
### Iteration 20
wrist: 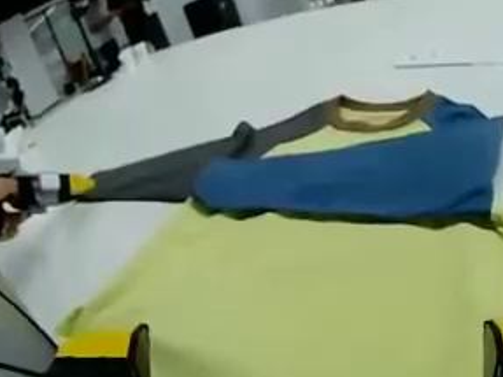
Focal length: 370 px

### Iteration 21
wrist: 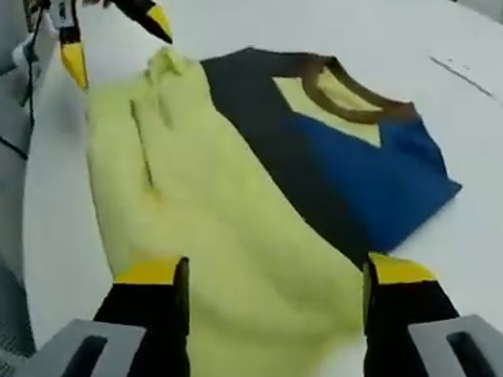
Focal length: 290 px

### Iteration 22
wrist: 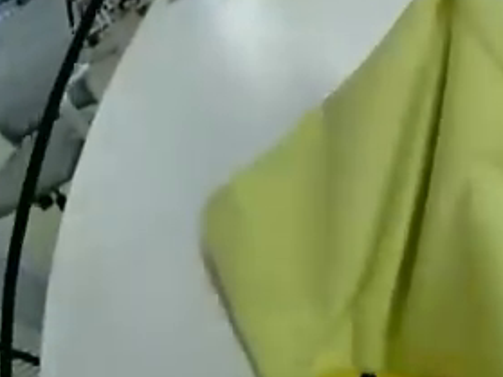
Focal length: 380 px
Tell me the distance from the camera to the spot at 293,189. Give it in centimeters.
15 cm
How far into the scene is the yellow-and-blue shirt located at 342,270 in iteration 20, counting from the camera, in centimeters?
26 cm
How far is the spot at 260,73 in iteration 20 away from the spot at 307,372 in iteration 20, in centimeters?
65 cm
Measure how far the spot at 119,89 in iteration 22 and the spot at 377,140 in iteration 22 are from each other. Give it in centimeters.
41 cm
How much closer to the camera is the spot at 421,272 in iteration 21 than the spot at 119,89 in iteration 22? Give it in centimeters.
37 cm
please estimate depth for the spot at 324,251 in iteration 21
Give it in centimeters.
17 cm
